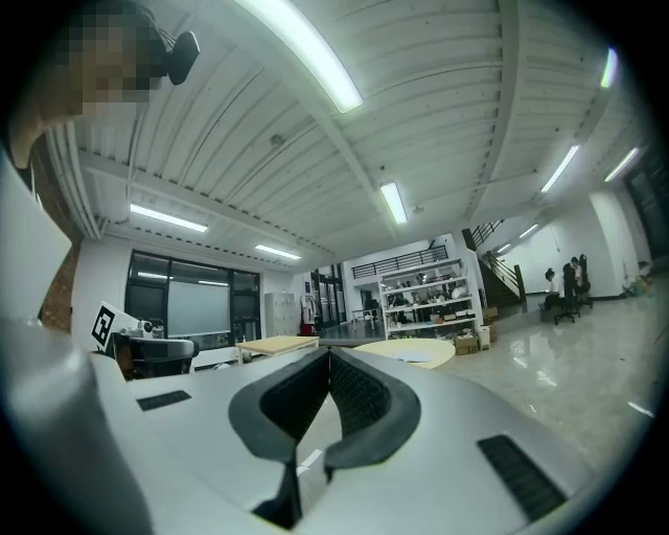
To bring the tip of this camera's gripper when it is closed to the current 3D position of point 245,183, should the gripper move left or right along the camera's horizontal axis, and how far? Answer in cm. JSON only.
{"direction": "left", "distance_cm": 116.1}

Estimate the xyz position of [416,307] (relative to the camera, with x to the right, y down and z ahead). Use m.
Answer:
(1.827, 0.788, 3.074)

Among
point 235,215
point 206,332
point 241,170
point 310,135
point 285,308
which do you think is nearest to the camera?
point 310,135

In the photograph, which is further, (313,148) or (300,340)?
(300,340)

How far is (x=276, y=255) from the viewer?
15.180 ft

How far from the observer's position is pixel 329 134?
119.7 cm

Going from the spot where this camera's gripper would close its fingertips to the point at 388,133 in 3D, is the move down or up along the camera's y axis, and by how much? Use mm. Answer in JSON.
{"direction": "up", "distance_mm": 1573}

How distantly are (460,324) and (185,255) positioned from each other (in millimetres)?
6925

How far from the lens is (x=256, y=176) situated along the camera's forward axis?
1765 millimetres

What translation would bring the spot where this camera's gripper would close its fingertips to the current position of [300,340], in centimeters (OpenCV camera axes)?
(-48.7, 108.5, 233.6)

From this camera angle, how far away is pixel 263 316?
460.3 centimetres

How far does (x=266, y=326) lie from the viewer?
4.442 meters

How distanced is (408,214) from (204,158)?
3583 millimetres

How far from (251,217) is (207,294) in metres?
2.719

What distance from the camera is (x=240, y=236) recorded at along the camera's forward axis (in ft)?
10.684

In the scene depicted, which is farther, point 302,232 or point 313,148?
point 302,232

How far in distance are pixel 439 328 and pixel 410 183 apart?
326.1 cm

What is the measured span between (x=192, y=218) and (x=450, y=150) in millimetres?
4227

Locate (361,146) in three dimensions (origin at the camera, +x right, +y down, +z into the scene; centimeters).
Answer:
(35.3, -143.9, 153.8)

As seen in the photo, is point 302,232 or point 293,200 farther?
point 302,232

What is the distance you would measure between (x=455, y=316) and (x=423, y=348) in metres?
2.277

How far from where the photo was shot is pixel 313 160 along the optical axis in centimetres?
167.8

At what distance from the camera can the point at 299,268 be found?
19.030 feet

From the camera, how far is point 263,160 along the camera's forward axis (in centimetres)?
156.4

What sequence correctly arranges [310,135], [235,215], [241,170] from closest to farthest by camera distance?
1. [310,135]
2. [241,170]
3. [235,215]

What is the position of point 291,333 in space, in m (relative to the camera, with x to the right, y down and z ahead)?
(-1.248, 1.994, 4.712)

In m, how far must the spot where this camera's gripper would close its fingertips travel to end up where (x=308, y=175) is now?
2.253
